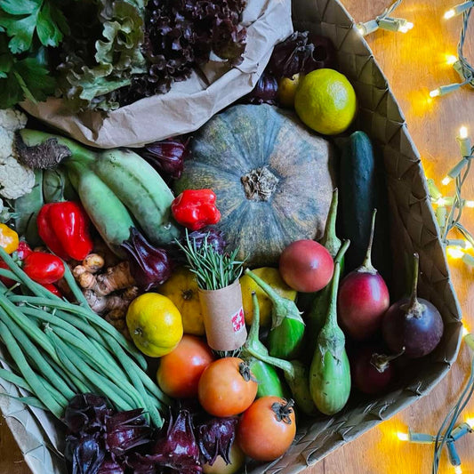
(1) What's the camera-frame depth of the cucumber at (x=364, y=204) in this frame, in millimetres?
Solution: It's 986 millimetres away.
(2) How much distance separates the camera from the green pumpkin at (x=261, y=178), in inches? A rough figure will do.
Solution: Maybe 38 inches.
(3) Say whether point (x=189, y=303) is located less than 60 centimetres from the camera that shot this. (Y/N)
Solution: N
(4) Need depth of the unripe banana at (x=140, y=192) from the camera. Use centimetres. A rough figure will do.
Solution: I'd estimate 94 centimetres.
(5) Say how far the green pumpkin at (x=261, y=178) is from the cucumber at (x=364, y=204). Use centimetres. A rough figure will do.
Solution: Just about 12 centimetres.
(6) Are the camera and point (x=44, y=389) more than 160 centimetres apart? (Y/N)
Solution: N
